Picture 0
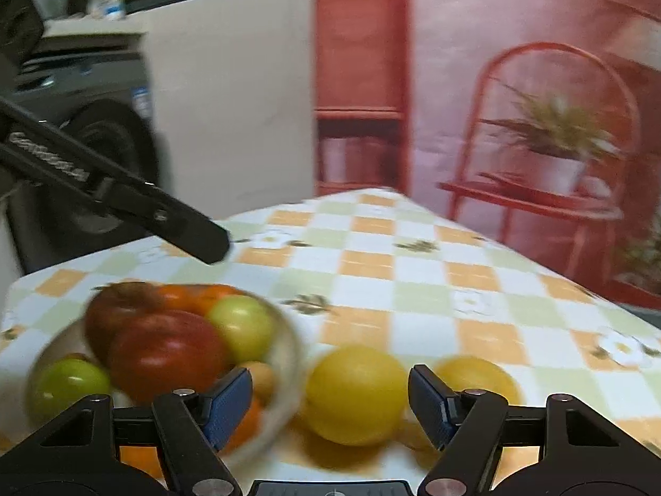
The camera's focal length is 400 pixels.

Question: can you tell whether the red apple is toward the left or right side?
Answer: left

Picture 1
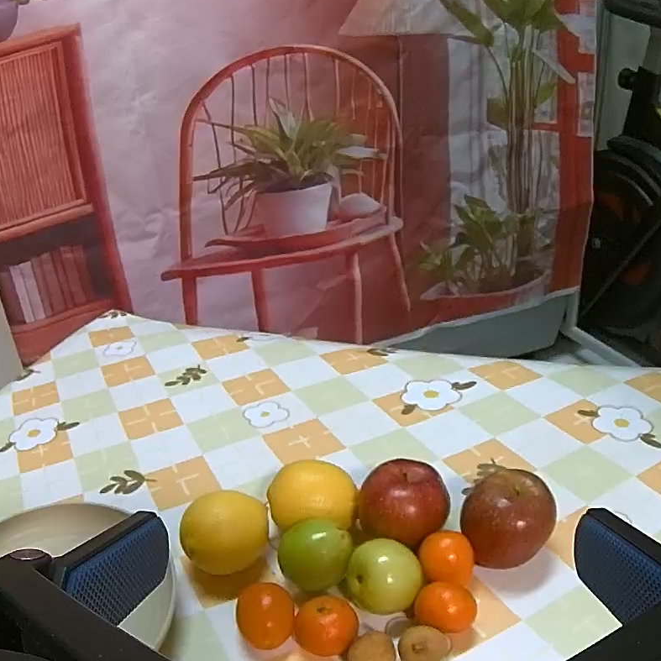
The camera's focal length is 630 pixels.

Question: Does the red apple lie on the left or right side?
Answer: right

